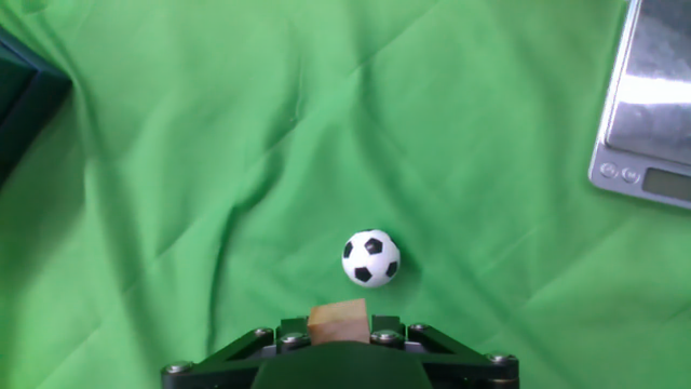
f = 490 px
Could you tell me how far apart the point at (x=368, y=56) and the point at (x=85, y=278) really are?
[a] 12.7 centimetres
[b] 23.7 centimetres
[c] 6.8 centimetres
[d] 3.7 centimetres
b
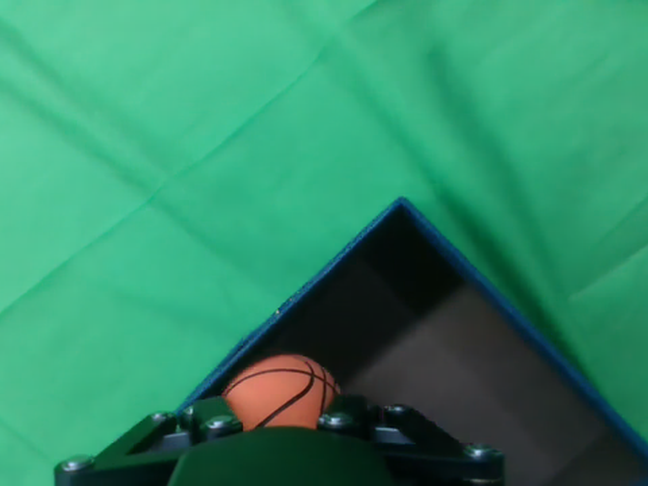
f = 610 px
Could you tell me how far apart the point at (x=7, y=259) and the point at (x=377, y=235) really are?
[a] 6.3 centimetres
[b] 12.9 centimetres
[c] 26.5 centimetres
c
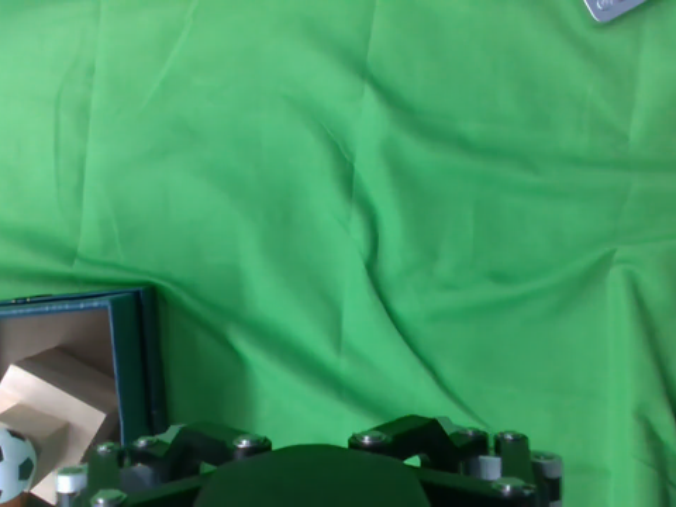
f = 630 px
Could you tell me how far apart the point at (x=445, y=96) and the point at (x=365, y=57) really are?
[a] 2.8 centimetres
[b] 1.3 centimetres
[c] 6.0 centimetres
c
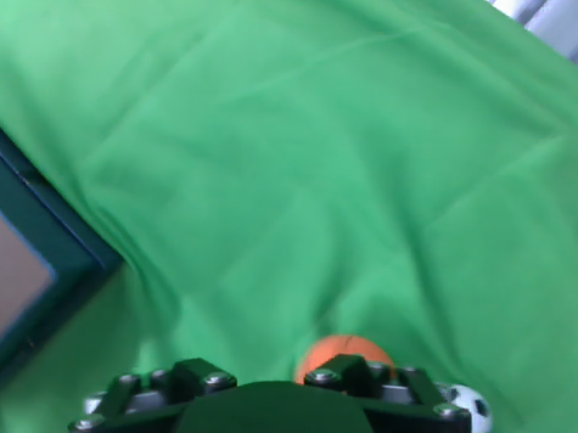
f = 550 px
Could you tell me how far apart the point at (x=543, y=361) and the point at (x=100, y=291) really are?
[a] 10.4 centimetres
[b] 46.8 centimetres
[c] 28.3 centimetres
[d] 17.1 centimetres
c
